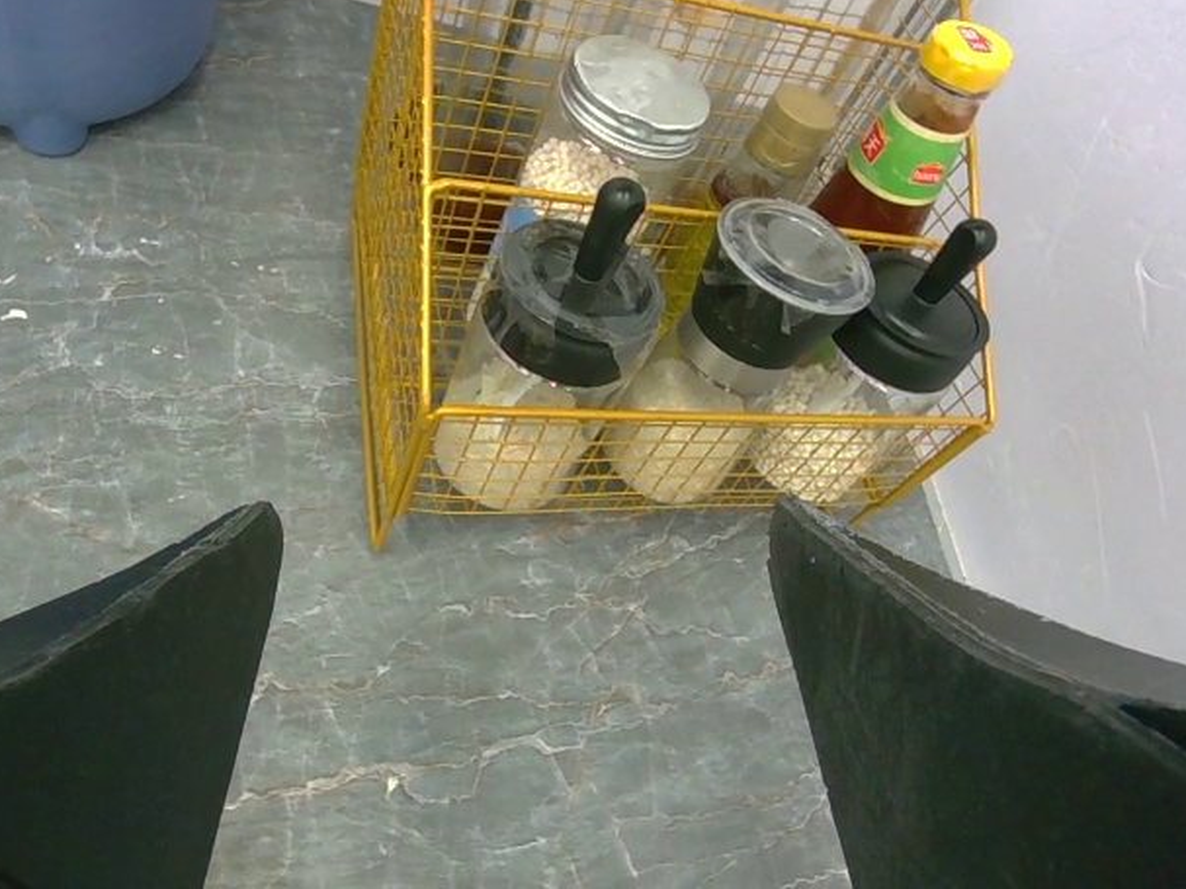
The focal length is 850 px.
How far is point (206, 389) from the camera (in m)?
0.402
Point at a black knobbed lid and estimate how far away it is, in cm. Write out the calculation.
Location: (915, 337)
Edges: (889, 384), (962, 224)
Size in pixels = sqrt((962 - 889)^2 + (384 - 224)^2) = 176 px
Actual size ≈ 6.8 cm
Distance = focal length * actual size / size in pixels = 850 * 6.8 / 176 = 32.8 cm
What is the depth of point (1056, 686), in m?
0.069
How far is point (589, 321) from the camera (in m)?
0.287
